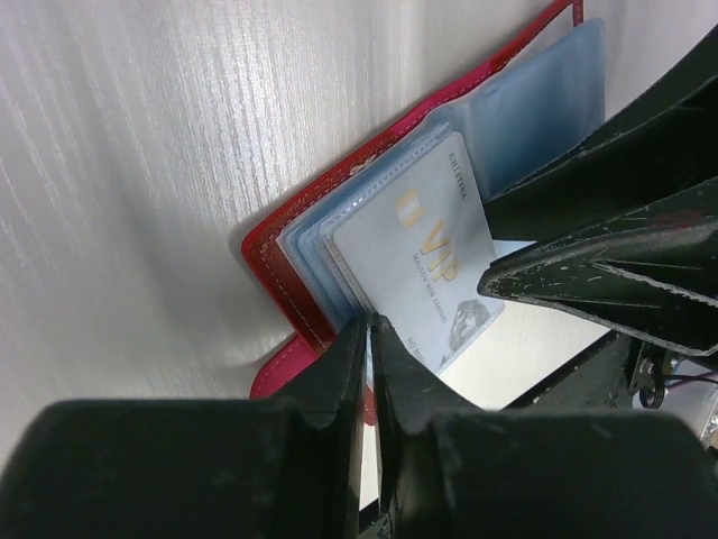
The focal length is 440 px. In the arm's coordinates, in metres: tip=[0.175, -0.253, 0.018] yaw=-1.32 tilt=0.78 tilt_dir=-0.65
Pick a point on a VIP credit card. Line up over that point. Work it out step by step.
VIP credit card: at (415, 246)
Going straight down, the gripper lands at: (351, 315)
Error right in the image ≈ 0.018 m
Error up in the image ≈ 0.026 m
Image right, in the arm's axes = (cos(yaw), sin(yaw)) = (cos(-1.32), sin(-1.32)) = (0.248, -0.969)
Image up, in the arm's axes = (-sin(yaw), cos(yaw)) = (0.969, 0.248)
Move = error right * image right + error up * image up = 0.018 * (0.248, -0.969) + 0.026 * (0.969, 0.248) = (0.030, -0.011) m
New position = tip + move = (0.175, -0.253) + (0.030, -0.011) = (0.205, -0.264) m
Length of the move = sqrt(0.030^2 + (-0.011)^2) = 0.032 m
Lined up to begin with (within 0.02 m)? 0.032 >= 0.02, so no
